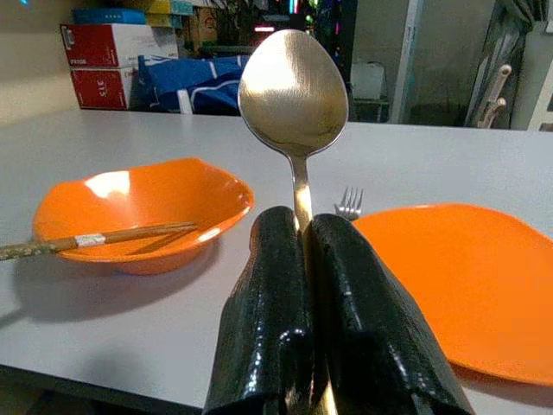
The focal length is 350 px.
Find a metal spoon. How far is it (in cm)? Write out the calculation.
Pixel: (292, 97)
Edges: (266, 144), (347, 103)
Size in pixels = sqrt((347 - 266)^2 + (144 - 103)^2) = 91 px
Real size ≈ 3.6 cm
Distance from the camera = focal length * real size / size in pixels = 350 * 3.6 / 91 = 13.8 cm
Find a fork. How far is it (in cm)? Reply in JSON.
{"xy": [348, 209], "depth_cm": 39.8}
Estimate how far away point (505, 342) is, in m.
0.236
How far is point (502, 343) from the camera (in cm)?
23.5
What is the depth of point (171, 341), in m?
0.246
